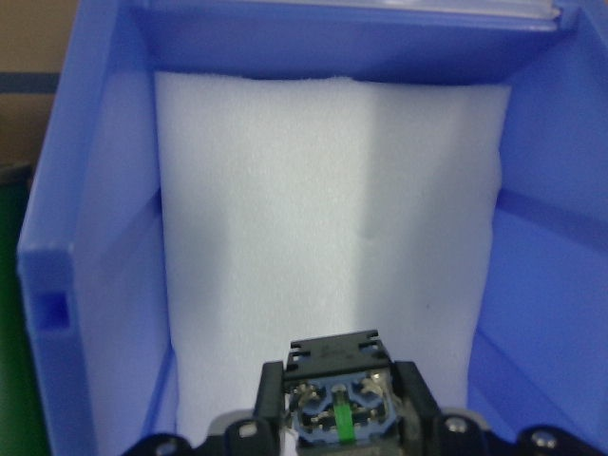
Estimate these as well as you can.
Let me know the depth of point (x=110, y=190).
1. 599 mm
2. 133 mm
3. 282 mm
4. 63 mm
2.
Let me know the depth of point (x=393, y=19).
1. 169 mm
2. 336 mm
1.
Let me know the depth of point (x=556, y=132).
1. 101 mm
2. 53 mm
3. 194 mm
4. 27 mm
3.
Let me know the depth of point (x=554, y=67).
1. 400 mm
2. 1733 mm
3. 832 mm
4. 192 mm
4.
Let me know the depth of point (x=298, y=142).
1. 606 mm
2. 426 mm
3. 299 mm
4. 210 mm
4.
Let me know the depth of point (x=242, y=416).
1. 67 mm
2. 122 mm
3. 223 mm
2.
